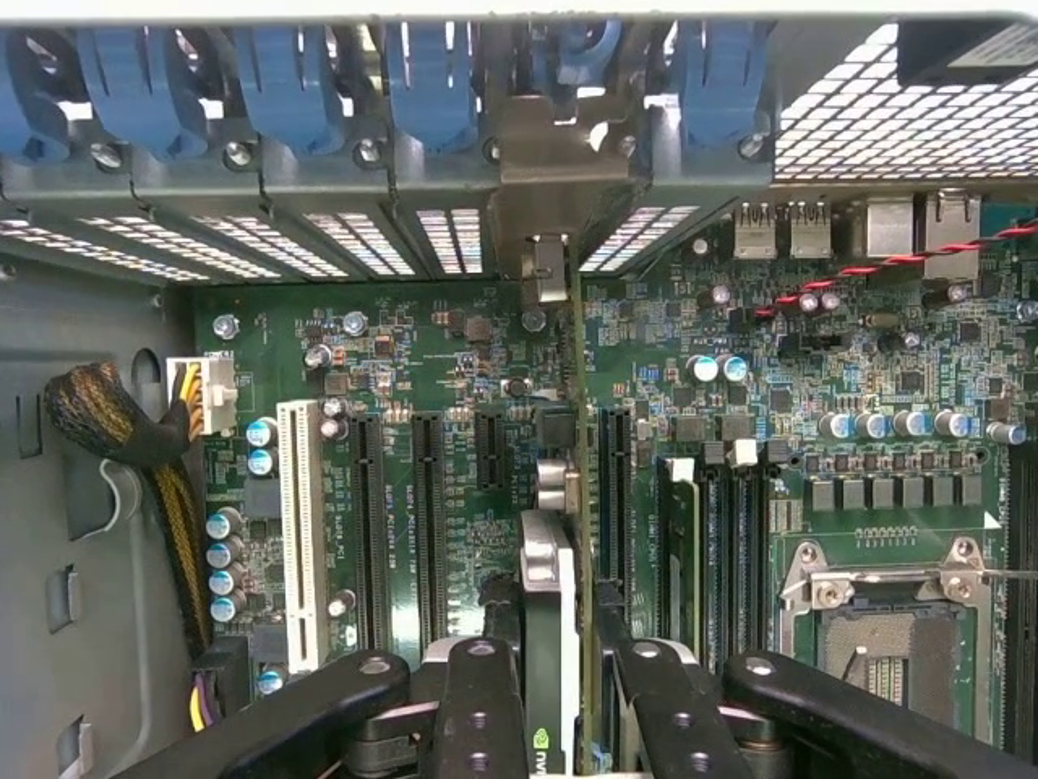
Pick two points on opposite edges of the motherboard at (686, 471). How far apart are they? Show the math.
Real size ≈ 27.3 cm
Edges: (209, 437), (1008, 494)
Size in pixels = √((1008 − 209)² + (494 − 437)²) = 801 px
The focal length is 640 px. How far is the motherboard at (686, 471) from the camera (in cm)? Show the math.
Depth = focal length × real size ÷ size in pixels = 640 × 27.3 ÷ 801 = 21.8 cm
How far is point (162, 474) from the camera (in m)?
0.185
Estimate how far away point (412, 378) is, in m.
0.210
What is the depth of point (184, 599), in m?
0.202
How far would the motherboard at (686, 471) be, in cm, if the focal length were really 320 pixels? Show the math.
Depth = focal length × real size ÷ size in pixels = 320 × 27.3 ÷ 801 = 10.9 cm
